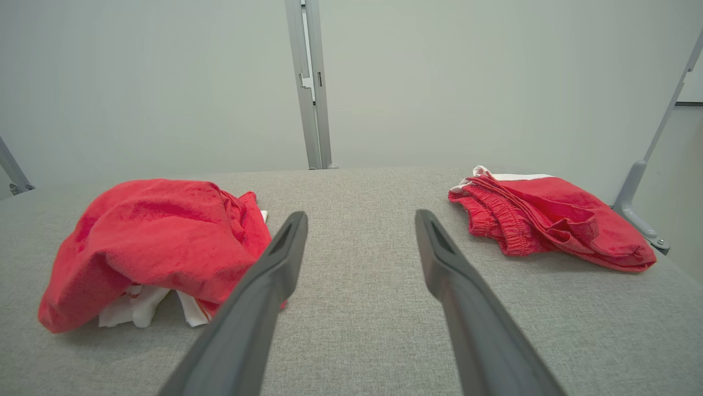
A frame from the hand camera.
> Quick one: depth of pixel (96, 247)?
17.7 cm.
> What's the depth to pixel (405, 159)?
77.5 cm.
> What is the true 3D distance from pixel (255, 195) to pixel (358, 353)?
24.9 cm.
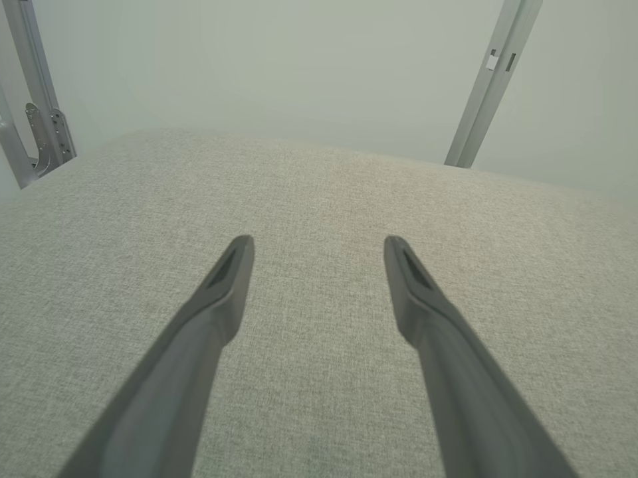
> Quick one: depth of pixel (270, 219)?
28.1 cm.
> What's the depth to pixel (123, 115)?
72.3 cm.
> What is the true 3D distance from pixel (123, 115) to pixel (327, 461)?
82.5 cm.
